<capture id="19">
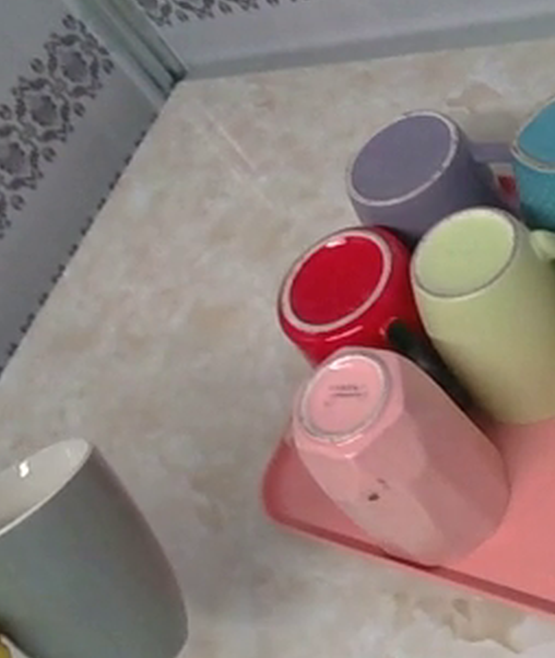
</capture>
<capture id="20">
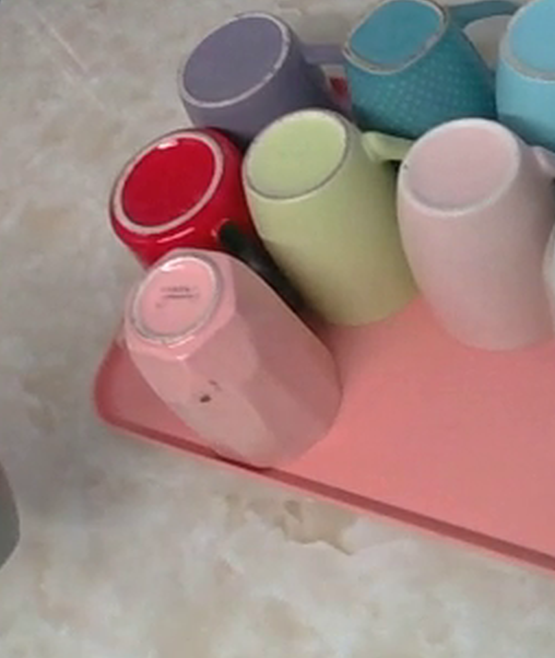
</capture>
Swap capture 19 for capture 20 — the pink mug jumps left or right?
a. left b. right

a. left

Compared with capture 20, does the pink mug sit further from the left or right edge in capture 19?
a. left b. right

a. left

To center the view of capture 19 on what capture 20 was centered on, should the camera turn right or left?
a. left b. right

b. right

